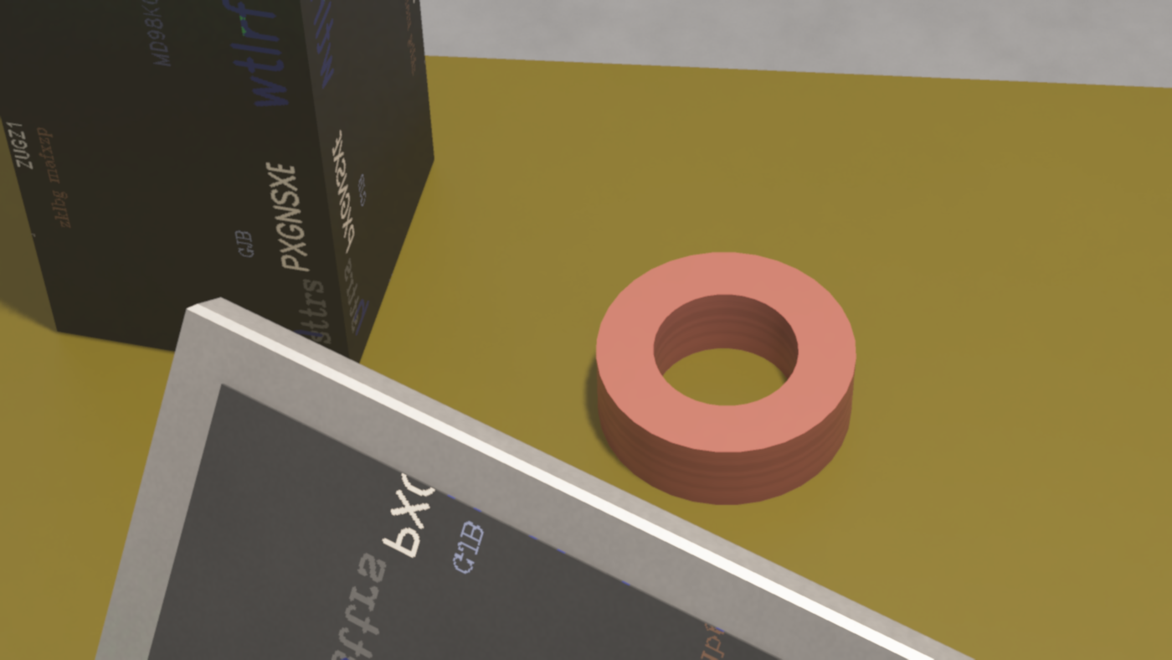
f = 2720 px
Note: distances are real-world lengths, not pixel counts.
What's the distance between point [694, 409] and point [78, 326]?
14.7 cm

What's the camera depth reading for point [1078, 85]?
67.6 cm

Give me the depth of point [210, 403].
39.5 cm

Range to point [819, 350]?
59.8 cm

